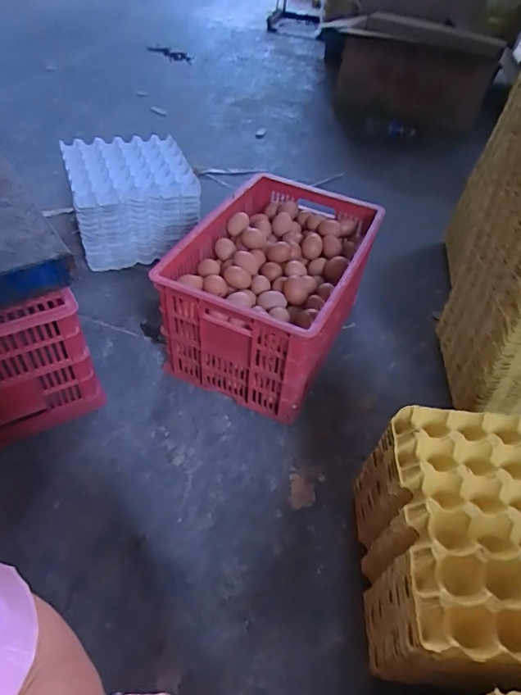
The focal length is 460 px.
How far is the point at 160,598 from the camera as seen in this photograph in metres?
0.708

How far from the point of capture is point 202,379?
0.966 meters

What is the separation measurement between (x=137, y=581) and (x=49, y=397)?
364 millimetres

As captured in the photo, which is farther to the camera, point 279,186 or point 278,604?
point 279,186

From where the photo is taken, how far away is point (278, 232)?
1017 millimetres

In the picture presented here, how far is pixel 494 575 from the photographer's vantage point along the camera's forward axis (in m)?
0.530

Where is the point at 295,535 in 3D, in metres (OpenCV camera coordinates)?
(0.058, 0.314, 0.770)

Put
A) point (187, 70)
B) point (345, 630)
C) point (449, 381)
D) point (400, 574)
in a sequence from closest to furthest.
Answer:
point (400, 574), point (345, 630), point (449, 381), point (187, 70)

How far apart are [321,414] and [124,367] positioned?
0.443 metres

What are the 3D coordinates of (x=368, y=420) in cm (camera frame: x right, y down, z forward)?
(22.0, 14.8, 94.4)

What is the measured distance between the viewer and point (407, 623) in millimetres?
531

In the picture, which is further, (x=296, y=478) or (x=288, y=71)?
(x=288, y=71)

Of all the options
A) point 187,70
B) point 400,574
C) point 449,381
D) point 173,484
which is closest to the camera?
point 400,574

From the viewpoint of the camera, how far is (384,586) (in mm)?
621

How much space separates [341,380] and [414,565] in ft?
1.661

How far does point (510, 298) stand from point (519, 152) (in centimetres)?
25.1

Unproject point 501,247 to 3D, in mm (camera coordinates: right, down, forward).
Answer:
(414, -171, 792)

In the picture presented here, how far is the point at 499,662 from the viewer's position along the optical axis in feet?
1.528

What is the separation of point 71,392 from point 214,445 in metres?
0.288

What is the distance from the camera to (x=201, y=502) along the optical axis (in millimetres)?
802

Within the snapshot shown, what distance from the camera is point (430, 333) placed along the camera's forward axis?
1.123 m

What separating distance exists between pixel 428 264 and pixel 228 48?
65.88 inches

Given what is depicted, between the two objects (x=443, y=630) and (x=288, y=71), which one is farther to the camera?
(x=288, y=71)
